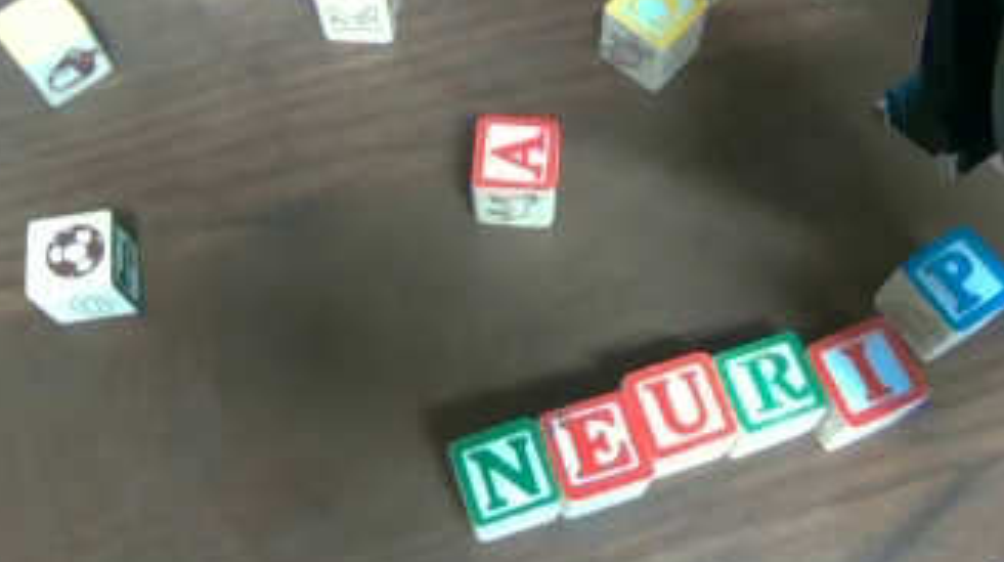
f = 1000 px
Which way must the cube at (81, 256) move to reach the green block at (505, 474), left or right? right
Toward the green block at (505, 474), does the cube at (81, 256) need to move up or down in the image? down
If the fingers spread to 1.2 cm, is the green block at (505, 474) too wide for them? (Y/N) Y
